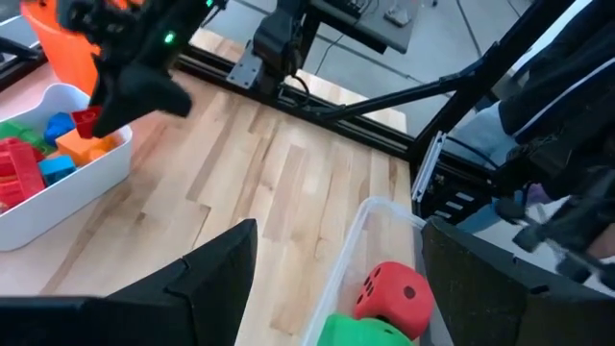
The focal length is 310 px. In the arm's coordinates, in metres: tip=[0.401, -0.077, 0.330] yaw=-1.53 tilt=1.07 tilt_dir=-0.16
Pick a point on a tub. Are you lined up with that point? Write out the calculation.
Tub: at (66, 183)
Spot straight below the gripper: below the image
Offset right in the image ~ -0.210 m
Offset up in the image ~ 0.164 m
Image right, in the arm's axes = (cos(yaw), sin(yaw)) = (cos(-1.53), sin(-1.53)) = (0.041, -0.999)
Image up, in the arm's axes = (-sin(yaw), cos(yaw)) = (0.999, 0.041)
Move = offset right * image right + offset up * image up = -0.210 * (0.041, -0.999) + 0.164 * (0.999, 0.041) = (0.155, 0.217) m
Target = tip + move = (0.401, -0.077) + (0.155, 0.217) = (0.556, 0.140) m
Length of the move = sqrt(0.155**2 + 0.217**2) = 0.267 m
Lined up (within 0.02 m)? 0.267 >= 0.02, so no
